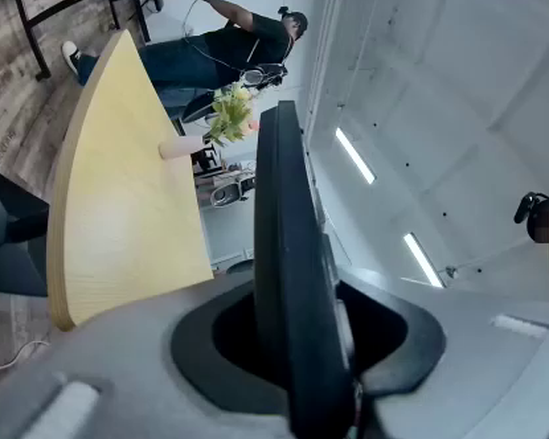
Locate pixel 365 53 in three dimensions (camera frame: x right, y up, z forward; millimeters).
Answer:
(1675, 3088, 2663)

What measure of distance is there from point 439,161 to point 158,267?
3751mm

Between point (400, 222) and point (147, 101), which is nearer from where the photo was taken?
point (147, 101)

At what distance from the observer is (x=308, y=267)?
7.0cm

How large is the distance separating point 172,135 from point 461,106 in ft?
11.278

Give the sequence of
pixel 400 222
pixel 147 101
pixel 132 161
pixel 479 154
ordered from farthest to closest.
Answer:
1. pixel 400 222
2. pixel 479 154
3. pixel 147 101
4. pixel 132 161

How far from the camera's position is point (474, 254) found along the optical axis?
8.040 ft

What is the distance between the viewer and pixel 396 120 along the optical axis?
299.4 centimetres

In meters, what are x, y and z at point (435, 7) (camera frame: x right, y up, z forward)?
(2.166, 2.808, 1.175)

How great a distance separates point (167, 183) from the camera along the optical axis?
0.568 meters

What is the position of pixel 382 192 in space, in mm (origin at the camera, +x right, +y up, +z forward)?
(2249, 497, 3761)

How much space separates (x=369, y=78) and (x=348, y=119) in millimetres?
1093

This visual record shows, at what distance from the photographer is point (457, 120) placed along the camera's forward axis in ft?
6.378

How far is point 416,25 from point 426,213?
10.905 ft

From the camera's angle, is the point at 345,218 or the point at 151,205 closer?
the point at 151,205

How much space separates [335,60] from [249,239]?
3.731 m

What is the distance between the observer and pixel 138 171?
40.0 centimetres

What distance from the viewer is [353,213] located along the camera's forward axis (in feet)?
14.108

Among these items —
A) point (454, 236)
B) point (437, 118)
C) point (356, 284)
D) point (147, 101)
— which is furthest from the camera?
point (454, 236)

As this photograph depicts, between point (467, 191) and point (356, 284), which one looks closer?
point (356, 284)

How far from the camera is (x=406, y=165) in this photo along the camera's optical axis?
10.461ft

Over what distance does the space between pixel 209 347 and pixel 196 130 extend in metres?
4.401

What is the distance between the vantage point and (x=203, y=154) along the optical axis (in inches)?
134.88
